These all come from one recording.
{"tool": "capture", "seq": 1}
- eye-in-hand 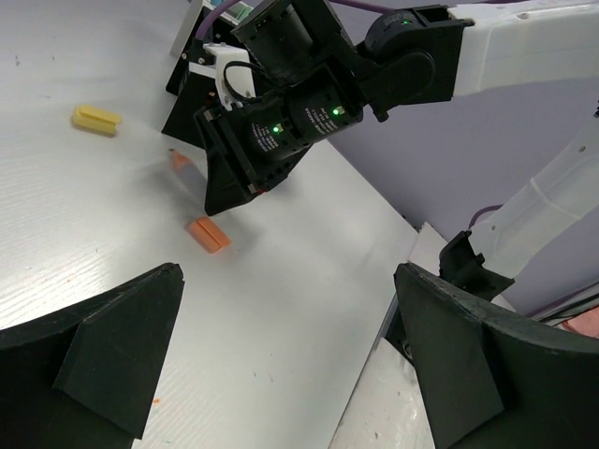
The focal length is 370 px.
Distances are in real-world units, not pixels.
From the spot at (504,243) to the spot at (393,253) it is 225mm.
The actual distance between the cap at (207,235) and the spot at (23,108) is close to 217mm.
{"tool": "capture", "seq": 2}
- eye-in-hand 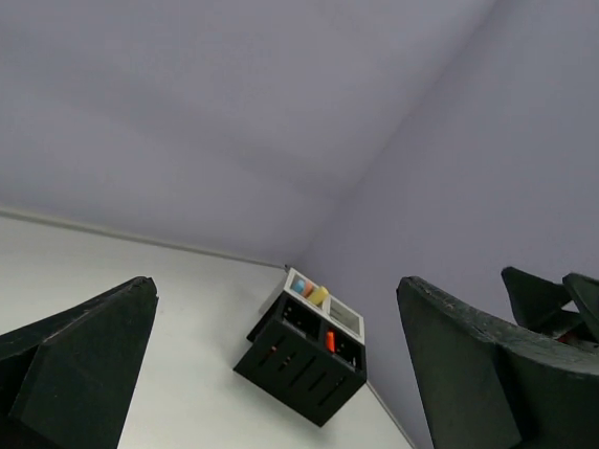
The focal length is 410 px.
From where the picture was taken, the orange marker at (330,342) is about 712mm away.
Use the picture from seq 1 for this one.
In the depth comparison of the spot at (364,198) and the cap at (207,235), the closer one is the cap at (207,235).
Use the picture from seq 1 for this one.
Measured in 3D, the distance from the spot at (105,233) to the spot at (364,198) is 477mm.
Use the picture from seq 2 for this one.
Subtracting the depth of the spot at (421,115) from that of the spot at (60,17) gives -476mm.
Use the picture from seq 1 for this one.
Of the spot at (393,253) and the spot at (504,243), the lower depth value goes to the spot at (504,243).
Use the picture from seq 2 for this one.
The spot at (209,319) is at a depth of 752mm.
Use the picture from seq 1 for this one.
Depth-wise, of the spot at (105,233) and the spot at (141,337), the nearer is the spot at (141,337).
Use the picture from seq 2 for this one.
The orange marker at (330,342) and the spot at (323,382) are 74mm apart.
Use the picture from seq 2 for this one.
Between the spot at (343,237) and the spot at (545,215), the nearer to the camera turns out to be the spot at (545,215).
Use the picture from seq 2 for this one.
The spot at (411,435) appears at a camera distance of 878mm.
